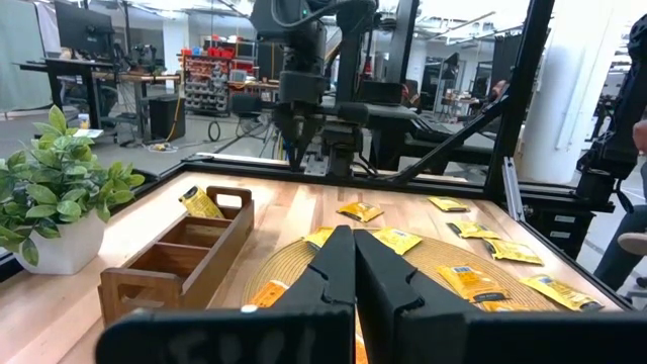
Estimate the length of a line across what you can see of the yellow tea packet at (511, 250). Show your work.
True span ≈ 7.8 cm
Endpoints: (488, 247), (536, 254)
Span in pixels = √((536 − 488)² + (254 − 247)²) = 49 px
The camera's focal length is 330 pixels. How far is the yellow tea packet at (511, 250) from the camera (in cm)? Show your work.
Depth = focal length × true span / span in pixels = 330 × 7.8 / 49 = 52.5 cm
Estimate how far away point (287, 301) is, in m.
0.061
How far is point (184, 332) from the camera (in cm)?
3.6
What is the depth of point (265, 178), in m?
0.792
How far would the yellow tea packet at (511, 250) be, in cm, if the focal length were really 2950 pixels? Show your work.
Depth = focal length × true span / span in pixels = 2950 × 7.8 / 49 = 469.6 cm
